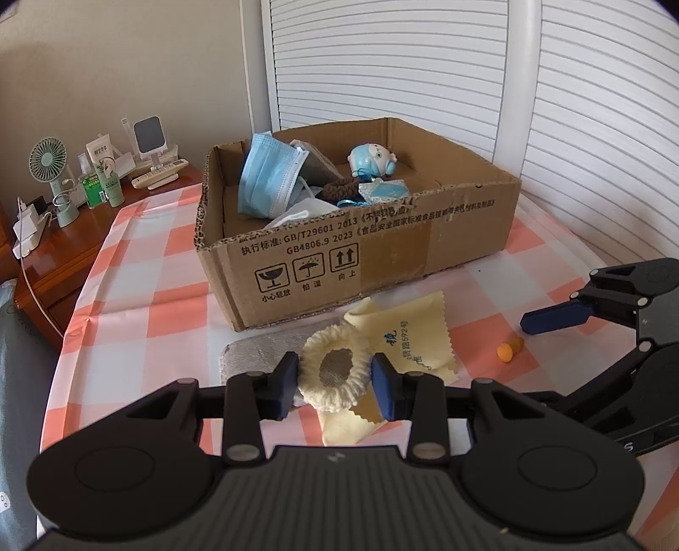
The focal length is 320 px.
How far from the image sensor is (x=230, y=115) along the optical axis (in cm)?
85.5

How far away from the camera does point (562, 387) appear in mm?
168

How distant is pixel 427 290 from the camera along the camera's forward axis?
24.6 centimetres

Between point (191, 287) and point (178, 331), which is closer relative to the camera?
point (178, 331)

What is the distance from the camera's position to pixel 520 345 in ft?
0.63

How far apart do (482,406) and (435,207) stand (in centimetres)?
15.7

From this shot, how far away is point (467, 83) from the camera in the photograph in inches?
16.39

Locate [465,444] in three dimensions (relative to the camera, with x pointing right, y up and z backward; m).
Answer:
(0.073, -0.088, -0.149)

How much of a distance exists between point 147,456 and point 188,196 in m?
0.41

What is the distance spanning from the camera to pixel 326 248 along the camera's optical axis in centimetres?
19.7

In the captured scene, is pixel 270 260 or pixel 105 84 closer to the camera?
pixel 270 260

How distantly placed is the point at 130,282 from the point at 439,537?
321mm

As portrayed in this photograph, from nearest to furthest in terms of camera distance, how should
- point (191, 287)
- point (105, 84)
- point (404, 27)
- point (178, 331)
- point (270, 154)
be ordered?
1. point (178, 331)
2. point (191, 287)
3. point (270, 154)
4. point (404, 27)
5. point (105, 84)

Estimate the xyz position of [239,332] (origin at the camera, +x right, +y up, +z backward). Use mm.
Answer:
(-70, -34, -223)

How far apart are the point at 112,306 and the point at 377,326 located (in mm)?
239

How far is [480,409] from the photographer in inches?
3.07

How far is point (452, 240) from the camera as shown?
23.2 cm

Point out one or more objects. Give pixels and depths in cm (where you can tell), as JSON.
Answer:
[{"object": "cream fuzzy ring", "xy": [335, 372]}, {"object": "small fan", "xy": [48, 169]}, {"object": "blue face mask", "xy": [267, 173], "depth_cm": 29.1}, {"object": "small blue plush toy", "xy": [371, 159], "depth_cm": 33.1}, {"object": "grey cloth", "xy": [254, 356], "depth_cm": 18.8}, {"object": "wooden nightstand", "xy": [55, 258]}]
